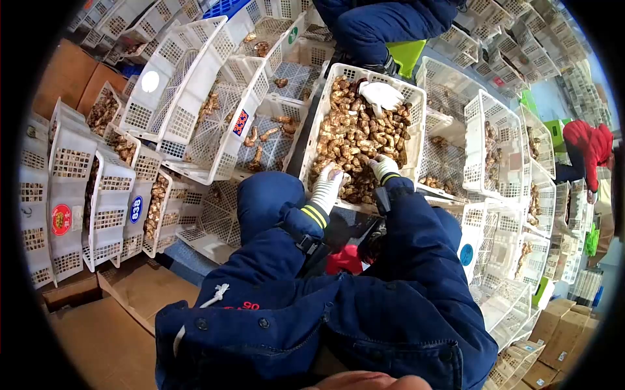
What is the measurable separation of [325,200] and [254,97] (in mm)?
493

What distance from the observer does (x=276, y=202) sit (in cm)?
45.5

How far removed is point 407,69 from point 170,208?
53.17 inches

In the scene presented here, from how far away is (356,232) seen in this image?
89.7 centimetres

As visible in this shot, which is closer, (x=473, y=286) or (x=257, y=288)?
(x=257, y=288)

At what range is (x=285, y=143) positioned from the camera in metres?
0.894

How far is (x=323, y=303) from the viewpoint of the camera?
0.209 metres

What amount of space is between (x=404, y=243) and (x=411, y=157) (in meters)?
0.380

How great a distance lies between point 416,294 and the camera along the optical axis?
0.217 m

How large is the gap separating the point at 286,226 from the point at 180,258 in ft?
3.049

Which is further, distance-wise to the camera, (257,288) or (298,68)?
(298,68)

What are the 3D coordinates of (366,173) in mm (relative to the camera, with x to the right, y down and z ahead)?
(148, -65, 669)

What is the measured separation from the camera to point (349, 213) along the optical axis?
0.905m

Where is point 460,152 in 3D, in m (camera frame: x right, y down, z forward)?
(0.776, -0.228, 0.915)

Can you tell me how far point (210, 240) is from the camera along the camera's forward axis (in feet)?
2.698

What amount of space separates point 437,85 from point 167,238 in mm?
1641

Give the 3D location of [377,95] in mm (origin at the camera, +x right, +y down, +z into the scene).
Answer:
(186, -338, 613)

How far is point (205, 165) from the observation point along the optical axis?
727 mm

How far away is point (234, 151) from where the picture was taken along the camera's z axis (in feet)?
2.179

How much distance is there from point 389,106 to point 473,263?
67.8cm
